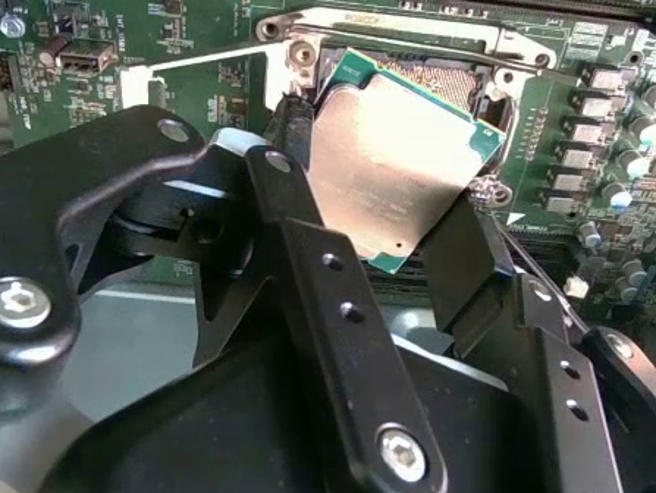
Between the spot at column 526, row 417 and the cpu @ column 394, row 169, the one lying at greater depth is the cpu @ column 394, row 169.
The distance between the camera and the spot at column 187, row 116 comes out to 8.4 inches.
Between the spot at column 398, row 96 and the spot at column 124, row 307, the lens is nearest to the spot at column 398, row 96.
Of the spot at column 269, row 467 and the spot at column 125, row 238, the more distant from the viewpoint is the spot at column 125, row 238.
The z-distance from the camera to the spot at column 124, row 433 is 2.3 inches.
